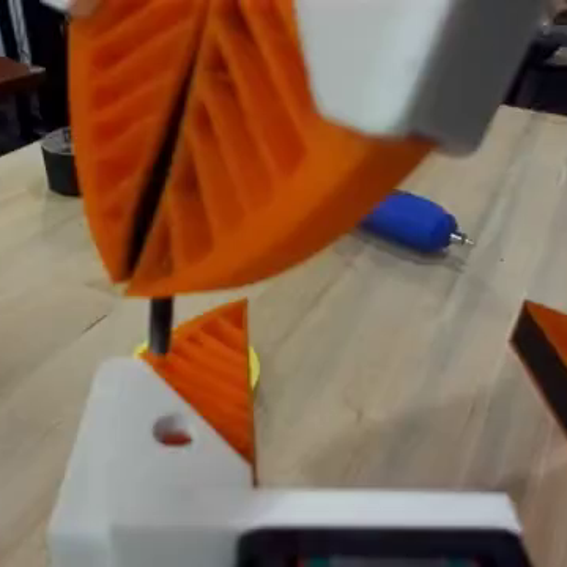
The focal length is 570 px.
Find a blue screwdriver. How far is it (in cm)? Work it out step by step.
Pixel: (408, 221)
Edge pixels: (412, 247), (429, 200)
Span in the image = sqrt((429 - 412)^2 + (247 - 200)^2) = 50 px
Actual span ≈ 4.5 cm
Distance from the camera = focal length * actual span / span in the image = 570 * 4.5 / 50 = 51.3 cm
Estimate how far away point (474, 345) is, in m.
0.434
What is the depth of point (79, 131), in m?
0.136
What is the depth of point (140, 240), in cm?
13.7
